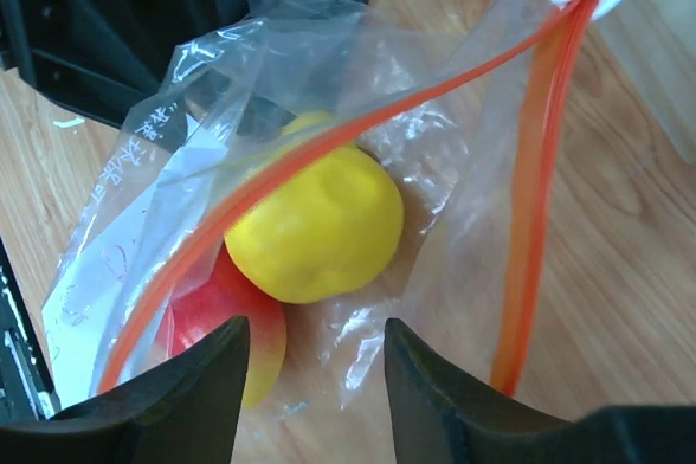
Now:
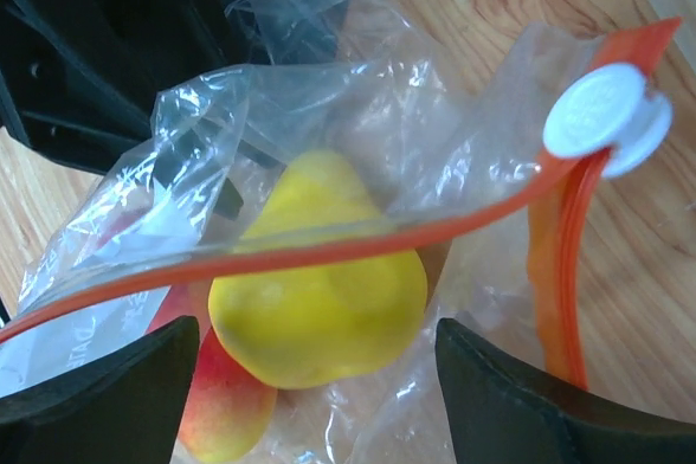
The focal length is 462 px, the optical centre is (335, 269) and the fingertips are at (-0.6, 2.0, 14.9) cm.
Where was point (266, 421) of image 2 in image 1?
[277, 367]
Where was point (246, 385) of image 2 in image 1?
[257, 320]
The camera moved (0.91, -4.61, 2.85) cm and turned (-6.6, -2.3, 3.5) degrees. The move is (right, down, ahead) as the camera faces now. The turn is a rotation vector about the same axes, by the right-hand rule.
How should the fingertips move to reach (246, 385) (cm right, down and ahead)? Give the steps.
Same point in image 1: (257, 320)
Lens distortion: small
Corrected for the turn = (257, 320) rotated by (6.6, 2.3, -3.5) degrees = (278, 270)
Shift in y = 270 − 385 = -115 px
Pixels from centre = 270 − 269 = 1 px
Depth = (focal length × move down − pixels from centre × move ahead) / shift = (462 × (-4.61) − 1 × 2.85) / (-115) = (-2129.82 − 2.85) / (-115) = -2132.67 / (-115) = 18.5 cm
Right of the camera = (x − centre x) × depth / focal length = (246 − 335) × 18.5 / 462 = -3.6 cm
Down from the camera = (y − centre y) × depth / focal length = (385 − 269) × 18.5 / 462 = 4.6 cm
From the fingertips = (right, down, depth) − fingertips = (-3.6, 4.6, 18.5) − (-0.6, 2.0, 14.9) = (-3.0, 2.6, 3.6) cm
Between the fingers? no
